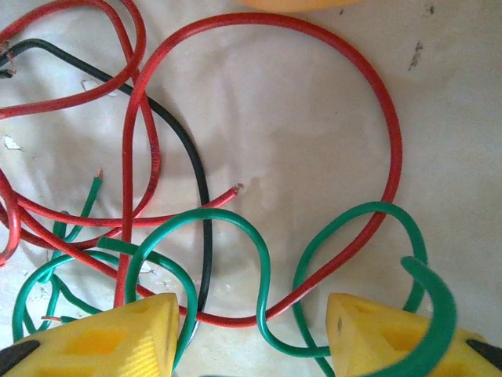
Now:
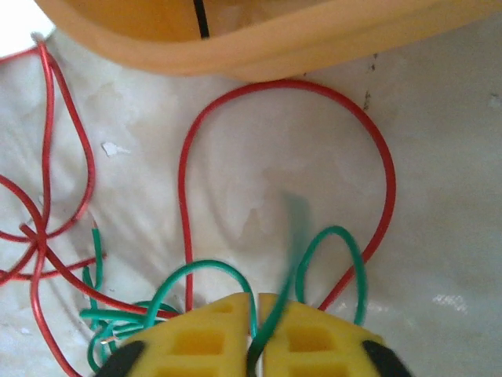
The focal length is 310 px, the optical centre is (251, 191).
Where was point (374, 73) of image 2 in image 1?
[432, 18]
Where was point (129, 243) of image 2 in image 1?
[104, 203]
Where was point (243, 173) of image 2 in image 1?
[248, 133]
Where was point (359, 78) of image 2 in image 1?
[411, 23]
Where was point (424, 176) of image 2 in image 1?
[477, 158]
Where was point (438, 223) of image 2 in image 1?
[485, 219]
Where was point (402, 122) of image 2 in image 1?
[459, 85]
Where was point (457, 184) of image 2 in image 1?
out of view
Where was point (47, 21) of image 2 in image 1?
out of view
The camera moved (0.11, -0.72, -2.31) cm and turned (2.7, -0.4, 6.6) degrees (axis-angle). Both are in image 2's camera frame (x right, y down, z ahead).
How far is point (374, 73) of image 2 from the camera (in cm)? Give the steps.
Same point in image 1: (432, 18)
Lens distortion: small
Without the rotation = (432, 18) rotated by (-2.7, 0.4, -6.6) degrees = (410, 17)
Shift in y = 17 - 73 = -56 px
Pixels from centre = 17 - 191 = -174 px
Depth = (focal length * move down - pixels from centre * move ahead) / shift = (310 * (-0.72) - (-174) * (-2.31)) / (-56) = (-223.2 - 401.94) / (-56) = -625.14 / (-56) = 11.2 cm
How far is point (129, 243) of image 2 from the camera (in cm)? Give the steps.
Same point in image 1: (104, 203)
Lens distortion: small
Without the rotation = (104, 203) rotated by (-2.7, 0.4, -6.6) degrees = (109, 234)
Shift in x = 109 - 129 = -20 px
Pixels from centre = 109 - 251 = -142 px
Depth = (focal length * move right - pixels from centre * move ahead) / shift = (310 * 0.11 - (-142) * (-2.31)) / (-20) = (34.1 - 328.02) / (-20) = -293.92 / (-20) = 14.7 cm
